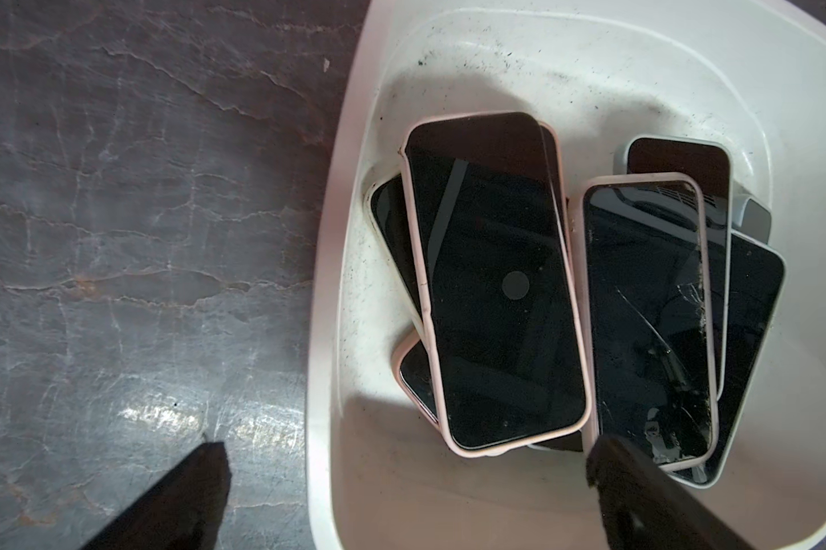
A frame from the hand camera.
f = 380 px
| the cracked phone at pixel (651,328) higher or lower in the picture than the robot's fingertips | higher |
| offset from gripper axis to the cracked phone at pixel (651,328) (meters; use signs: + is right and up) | [0.131, -0.047] |
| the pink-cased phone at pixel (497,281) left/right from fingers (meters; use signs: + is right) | 0.041 |
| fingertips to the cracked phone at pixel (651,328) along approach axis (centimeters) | 10.5 |
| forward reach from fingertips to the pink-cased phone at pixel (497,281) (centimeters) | 9.4 |
